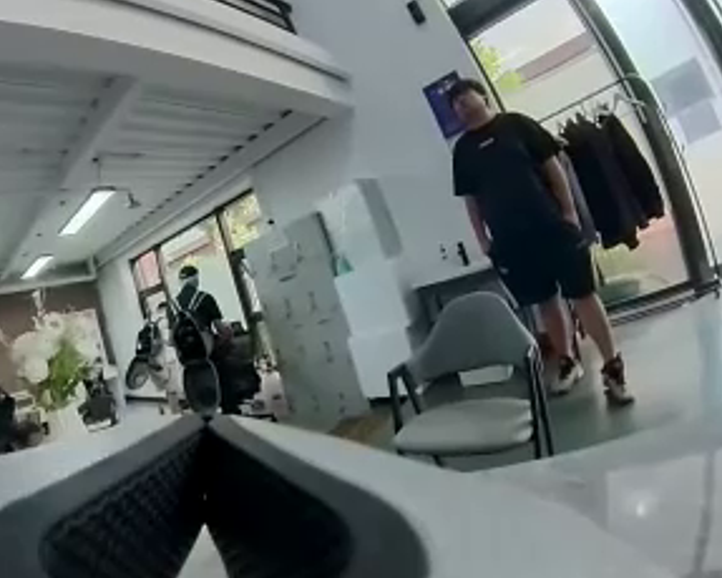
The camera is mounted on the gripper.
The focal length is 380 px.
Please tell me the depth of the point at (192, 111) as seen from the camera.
2590 millimeters
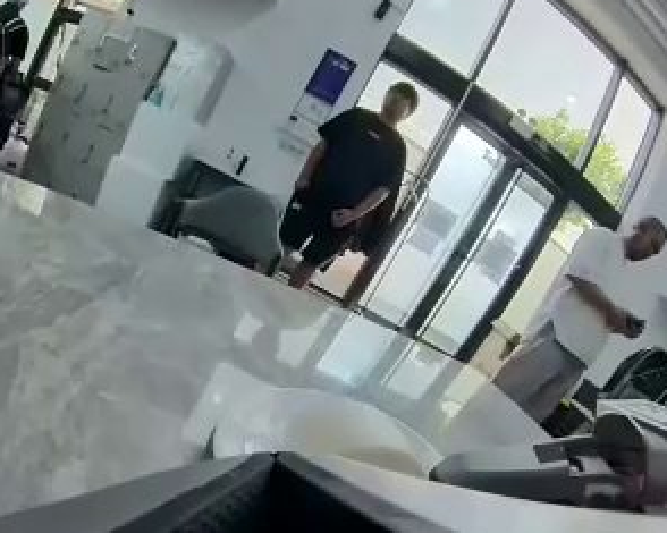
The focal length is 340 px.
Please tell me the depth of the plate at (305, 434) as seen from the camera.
221 millimeters
